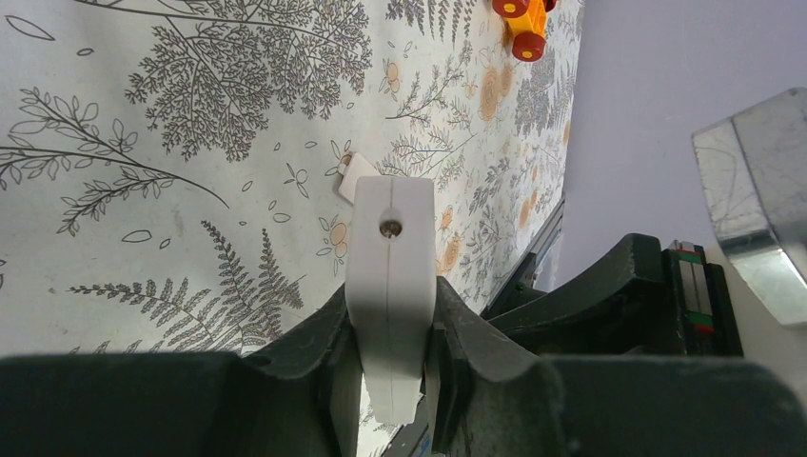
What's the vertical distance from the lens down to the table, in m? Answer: approx. 0.135 m
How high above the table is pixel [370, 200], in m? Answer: approx. 0.077 m
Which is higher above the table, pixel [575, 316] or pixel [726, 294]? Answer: pixel [726, 294]
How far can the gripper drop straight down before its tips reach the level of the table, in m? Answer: approx. 0.064 m
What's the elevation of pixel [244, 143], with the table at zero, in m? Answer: approx. 0.000 m
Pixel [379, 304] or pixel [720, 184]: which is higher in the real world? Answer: pixel [720, 184]
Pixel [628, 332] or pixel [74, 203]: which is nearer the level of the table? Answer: pixel [74, 203]
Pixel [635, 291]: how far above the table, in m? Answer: approx. 0.138 m
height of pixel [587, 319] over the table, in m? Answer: approx. 0.125 m
